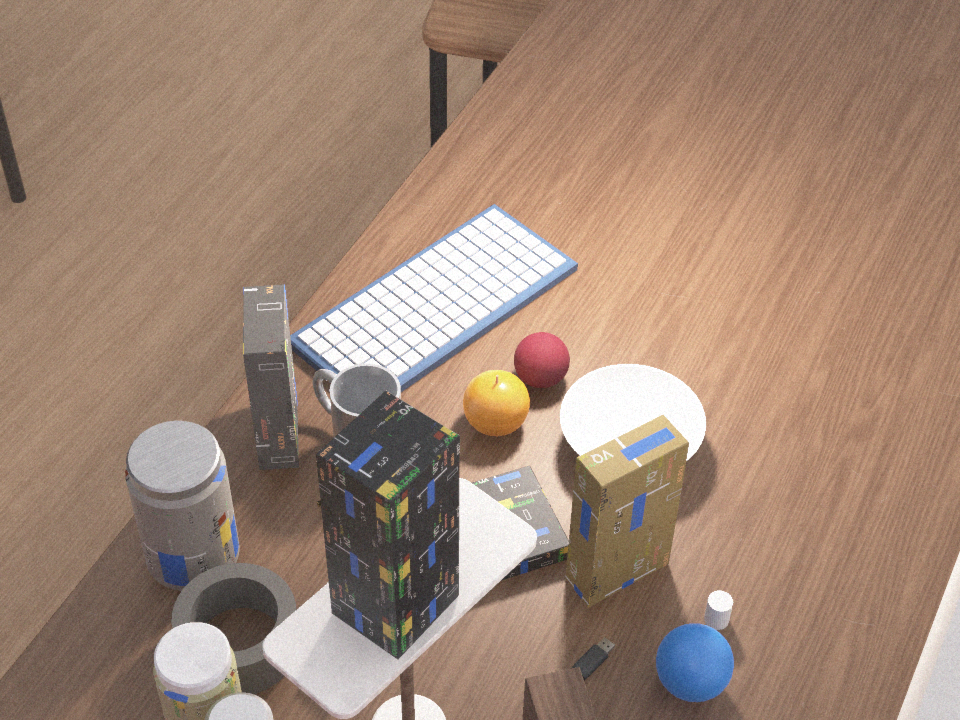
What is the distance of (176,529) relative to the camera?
1.401m

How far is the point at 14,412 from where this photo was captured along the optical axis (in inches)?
102.79

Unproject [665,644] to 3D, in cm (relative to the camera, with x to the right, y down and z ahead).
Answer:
(15.9, 24.3, 138.5)

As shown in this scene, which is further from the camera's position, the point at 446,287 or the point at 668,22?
the point at 668,22

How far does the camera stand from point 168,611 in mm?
1463

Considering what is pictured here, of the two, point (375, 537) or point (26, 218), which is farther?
point (26, 218)

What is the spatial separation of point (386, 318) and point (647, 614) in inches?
16.94

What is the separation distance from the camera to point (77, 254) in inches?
112.43

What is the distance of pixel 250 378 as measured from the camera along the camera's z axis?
4.832 feet

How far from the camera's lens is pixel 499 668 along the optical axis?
1428mm

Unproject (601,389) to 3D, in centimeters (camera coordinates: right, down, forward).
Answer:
(12.1, 2.9, 161.8)

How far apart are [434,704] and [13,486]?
131.3 cm

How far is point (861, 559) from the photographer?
1511 millimetres

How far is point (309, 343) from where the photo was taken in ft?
5.459

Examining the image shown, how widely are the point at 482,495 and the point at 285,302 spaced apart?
12.82 inches

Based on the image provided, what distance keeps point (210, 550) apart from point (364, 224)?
1534 mm

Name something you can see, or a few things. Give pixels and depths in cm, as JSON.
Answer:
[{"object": "ball", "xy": [694, 662], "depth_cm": 136.3}, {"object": "box", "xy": [391, 522], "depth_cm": 105.8}]
